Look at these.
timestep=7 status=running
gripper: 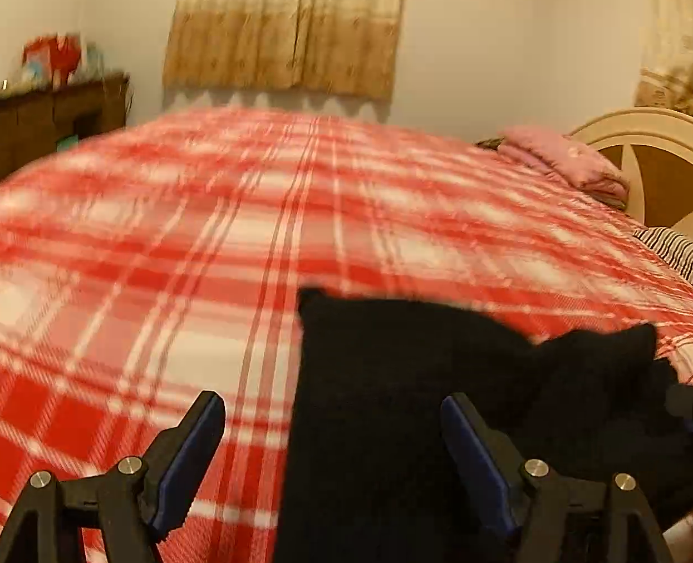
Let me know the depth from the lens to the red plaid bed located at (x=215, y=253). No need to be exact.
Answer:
27 centimeters
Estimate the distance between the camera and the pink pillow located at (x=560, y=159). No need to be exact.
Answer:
111 centimeters
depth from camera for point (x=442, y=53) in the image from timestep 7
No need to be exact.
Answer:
189 centimeters
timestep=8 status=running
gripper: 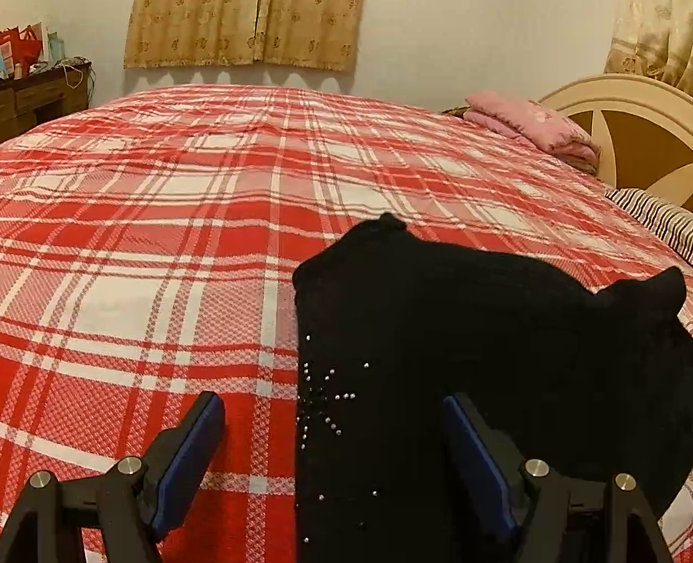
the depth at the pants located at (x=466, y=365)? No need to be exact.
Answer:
12 centimeters
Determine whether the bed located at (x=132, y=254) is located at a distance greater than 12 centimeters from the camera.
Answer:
yes
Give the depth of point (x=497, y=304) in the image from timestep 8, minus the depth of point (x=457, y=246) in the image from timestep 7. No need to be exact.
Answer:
-23 centimeters
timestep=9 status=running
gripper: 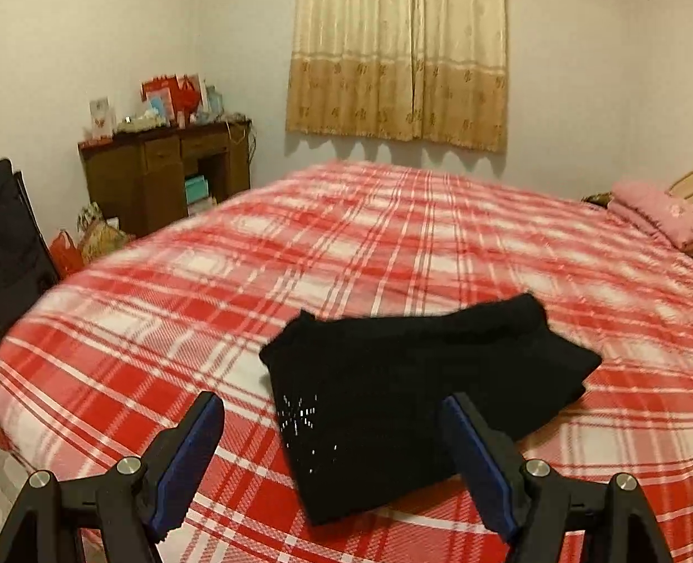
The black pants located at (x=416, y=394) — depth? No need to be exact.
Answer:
26 centimeters
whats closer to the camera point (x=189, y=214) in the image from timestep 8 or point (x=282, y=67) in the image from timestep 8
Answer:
point (x=189, y=214) in the image from timestep 8
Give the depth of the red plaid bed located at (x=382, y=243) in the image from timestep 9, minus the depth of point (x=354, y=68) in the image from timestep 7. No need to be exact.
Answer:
-132 centimeters
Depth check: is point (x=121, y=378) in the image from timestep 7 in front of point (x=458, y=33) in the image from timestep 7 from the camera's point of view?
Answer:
yes
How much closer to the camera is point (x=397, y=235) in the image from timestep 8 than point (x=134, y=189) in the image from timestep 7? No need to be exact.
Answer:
20 centimeters
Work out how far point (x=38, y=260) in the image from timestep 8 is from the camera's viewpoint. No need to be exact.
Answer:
16 centimeters
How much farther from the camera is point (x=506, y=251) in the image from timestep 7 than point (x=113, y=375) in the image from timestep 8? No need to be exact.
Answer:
27 centimeters
